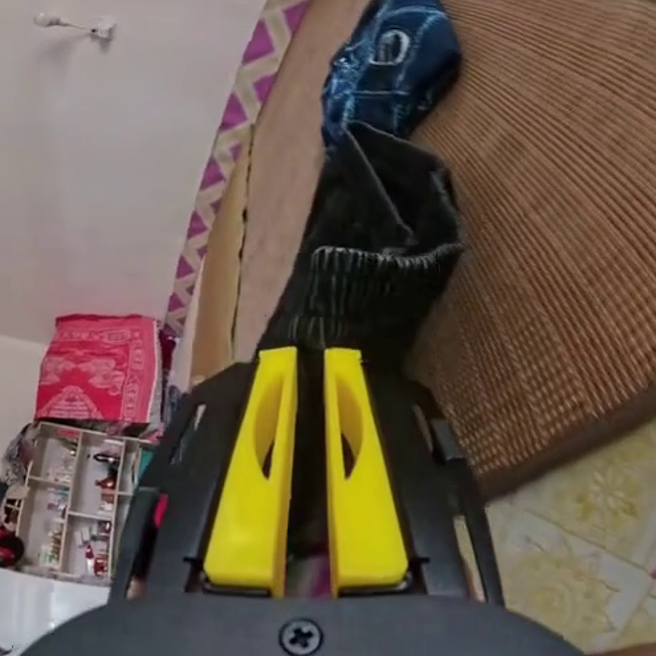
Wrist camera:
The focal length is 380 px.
**How far off is the point at column 80, row 487 from whoever took this picture? No need to be exact. Tell me briefly.**
About 2.5 m.

**How far off is the point at column 117, row 365 from whoever took this picture? No need to be exact. Tell me briefly.**
About 2.8 m.

**How far off is the point at column 80, row 269 from whoever took this picture? No need to be exact. Tell me briefly.**
About 2.6 m.

**How far off is the point at column 5, row 252 from whoever took this picture? No need to be exact. Tell me briefly.**
About 2.3 m.

